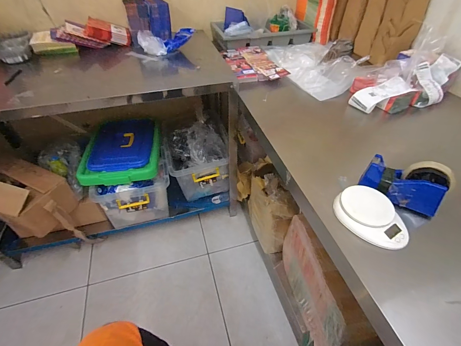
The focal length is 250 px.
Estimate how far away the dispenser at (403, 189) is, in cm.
55.3
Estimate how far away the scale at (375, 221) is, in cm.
52.9
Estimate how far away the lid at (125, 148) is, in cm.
131.1
